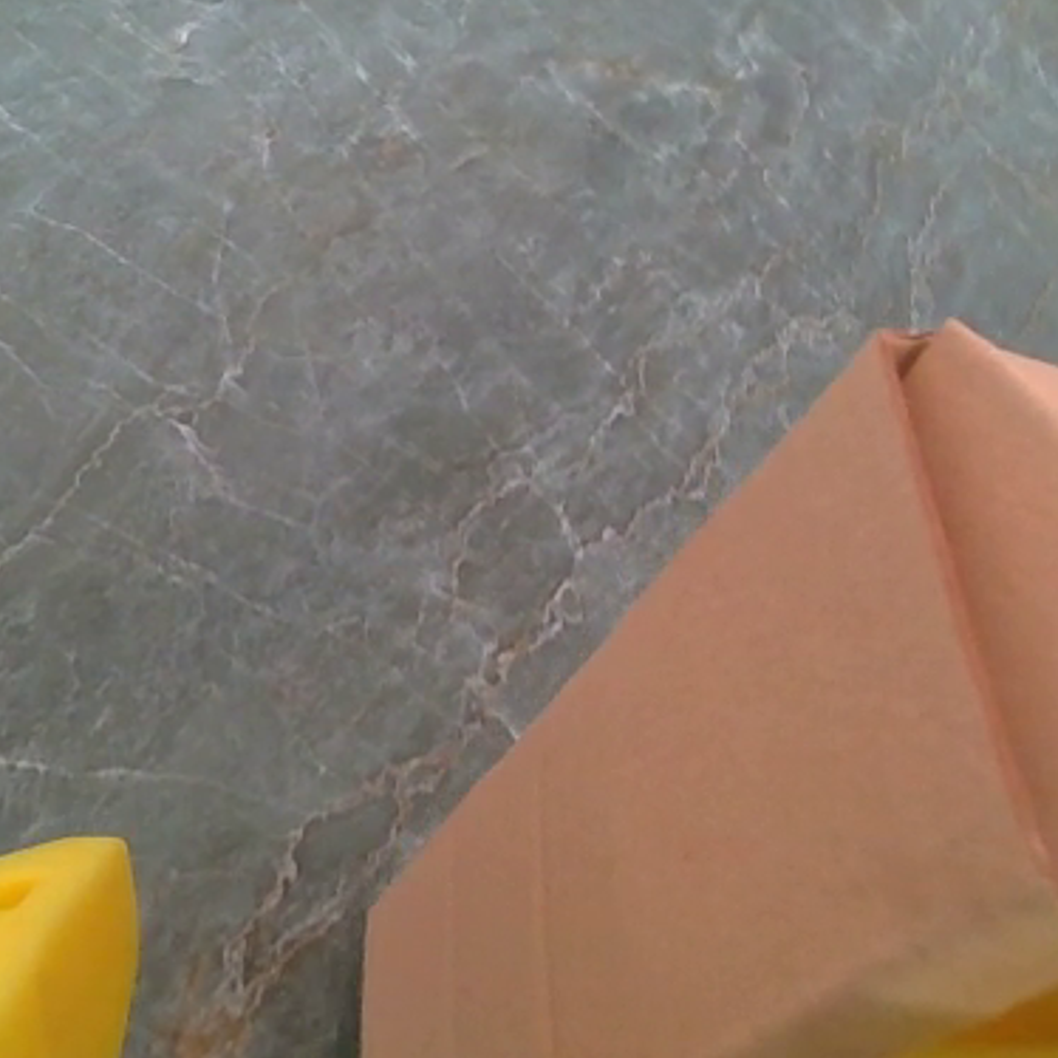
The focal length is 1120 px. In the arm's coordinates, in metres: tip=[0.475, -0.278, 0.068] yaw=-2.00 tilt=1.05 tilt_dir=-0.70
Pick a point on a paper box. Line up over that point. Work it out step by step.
Paper box: pixel (963, 680)
Where the gripper would land: (232, 965)
Error right in the image ~ 0.010 m
Error up in the image ~ 0.002 m
Image right, in the arm's axes = (cos(yaw), sin(yaw)) = (cos(-2.00), sin(-2.00)) = (-0.416, -0.909)
Image up, in the arm's axes = (-sin(yaw), cos(yaw)) = (0.909, -0.416)
Move = error right * image right + error up * image up = 0.010 * (-0.416, -0.909) + 0.002 * (0.909, -0.416) = (-0.002, -0.010) m
Goal = tip + move = (0.475, -0.278) + (-0.002, -0.010) = (0.473, -0.288) m
Length of the move = sqrt((-0.002)**2 + (-0.010)**2) = 0.010 m
Lined up before moving (within 0.02 m)? 0.010 < 0.02, so yes
